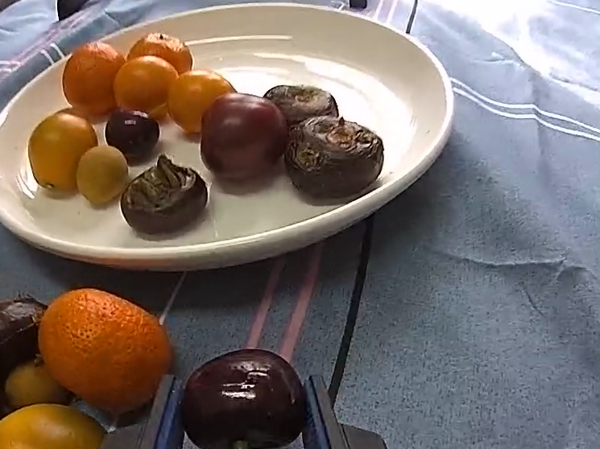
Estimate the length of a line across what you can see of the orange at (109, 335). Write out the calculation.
Real span ≈ 3.3 cm
Opposite edges: (75, 395), (129, 302)
Span in pixels = √((129 - 75)² + (395 - 302)²) = 108 px
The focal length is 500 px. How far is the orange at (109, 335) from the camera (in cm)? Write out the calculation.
Distance = focal length · real span / span in pixels = 500 · 3.3 / 108 = 15.3 cm
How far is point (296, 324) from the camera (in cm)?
18.4
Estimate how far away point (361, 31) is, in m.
0.294
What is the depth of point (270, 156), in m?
0.217
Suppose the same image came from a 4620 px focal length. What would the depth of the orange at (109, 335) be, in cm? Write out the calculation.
Distance = focal length · real span / span in pixels = 4620 · 3.3 / 108 = 141.2 cm
